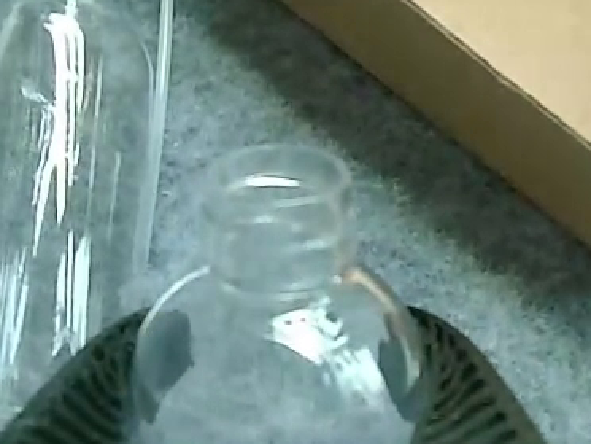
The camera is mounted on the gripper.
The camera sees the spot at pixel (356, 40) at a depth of 18.2 cm.
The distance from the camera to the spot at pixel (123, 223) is 17.9 cm.
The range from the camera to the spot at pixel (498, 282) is 18.3 cm.
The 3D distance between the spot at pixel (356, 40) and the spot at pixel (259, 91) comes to 3.0 cm.
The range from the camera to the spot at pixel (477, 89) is 16.2 cm.
